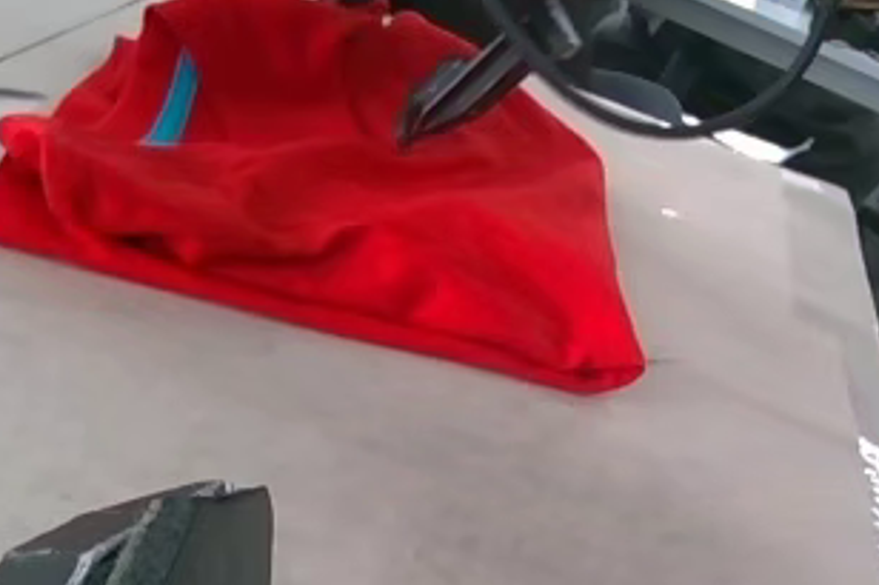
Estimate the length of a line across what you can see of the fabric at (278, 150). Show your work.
True size ≈ 19.1 cm
Edges: (67, 98), (607, 233)
Apparent size = √((607 − 67)² + (233 − 98)²) = 557 px
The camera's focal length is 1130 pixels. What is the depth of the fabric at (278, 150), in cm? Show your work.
Distance from the camera = focal length × true size ÷ apparent size = 1130 × 19.1 ÷ 557 = 38.7 cm
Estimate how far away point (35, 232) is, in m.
0.313
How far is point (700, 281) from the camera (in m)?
0.466
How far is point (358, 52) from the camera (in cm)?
42.2
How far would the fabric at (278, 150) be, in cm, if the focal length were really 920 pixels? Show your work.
Distance from the camera = focal length × true size ÷ apparent size = 920 × 19.1 ÷ 557 = 31.5 cm
